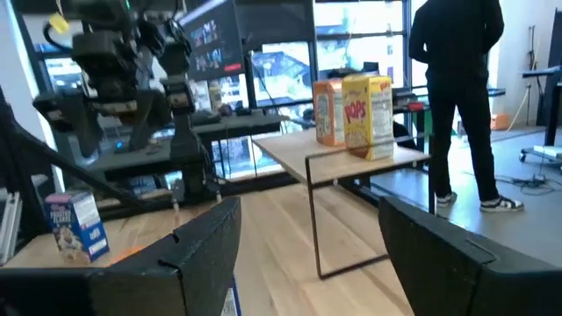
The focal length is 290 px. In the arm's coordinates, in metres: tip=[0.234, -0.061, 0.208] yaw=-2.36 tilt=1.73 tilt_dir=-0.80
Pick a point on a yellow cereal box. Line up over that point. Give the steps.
Yellow cereal box: at (365, 88)
Spot straight below the gripper: below the picture
Error right in the picture ≈ 0.107 m
Error up in the picture ≈ 0.324 m
Picture right, in the arm's axes = (cos(yaw), sin(yaw)) = (cos(-2.36), sin(-2.36)) = (-0.710, -0.704)
Picture up, in the arm's axes = (-sin(yaw), cos(yaw)) = (0.704, -0.710)
Move = error right × picture right + error up × picture up = 0.107 × (-0.710, -0.704) + 0.324 × (0.704, -0.710) = (0.152, -0.305) m
Target = tip + move = (0.234, -0.061) + (0.152, -0.305) = (0.386, -0.366) m
Length of the move = √(0.152² + (-0.305)²) = 0.341 m
Lined up already (within 0.02 m)? 0.341 ≥ 0.02, so no
